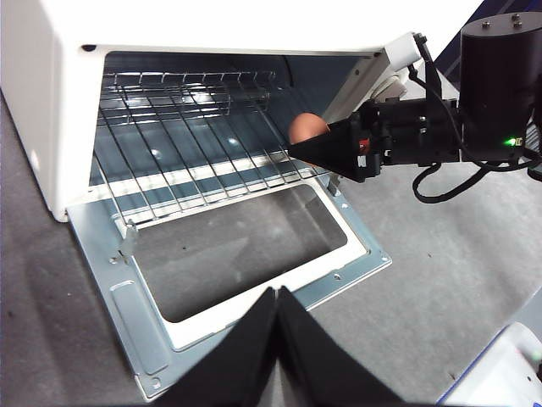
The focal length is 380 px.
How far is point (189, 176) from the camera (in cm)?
38.3
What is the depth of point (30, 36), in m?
0.230
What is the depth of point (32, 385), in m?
0.267
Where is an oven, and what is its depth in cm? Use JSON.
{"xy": [50, 102], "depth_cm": 23.1}
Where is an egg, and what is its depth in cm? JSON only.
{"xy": [306, 129], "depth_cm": 39.8}
